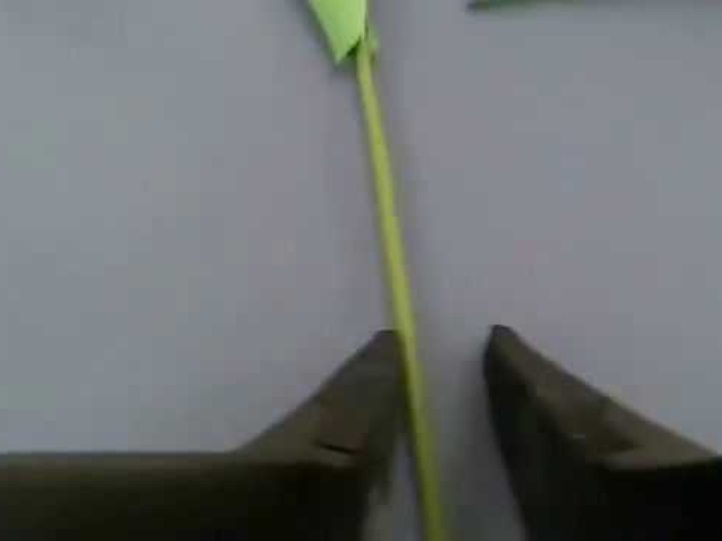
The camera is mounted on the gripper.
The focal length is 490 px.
(1) Verify: the point at 121,385 has smaller depth from the camera than the point at 300,137. (Y/N)
Solution: Y
(2) Give the 3D distance separating the point at 56,433 and the point at 214,340.
Solution: 31 millimetres
(3) Depth of the stem at 391,226 from the viewer?
Solution: 104 millimetres
(4) The point at 56,433 — depth?
Solution: 89 millimetres
(5) Distance of the point at 214,340 from the lens?
Solution: 97 millimetres
(6) Estimate how far from the lens the point at 447,328 is.
Solution: 97 millimetres
(7) Please tell me the depth of the point at 250,317 as seen from the camera.
Solution: 100 millimetres
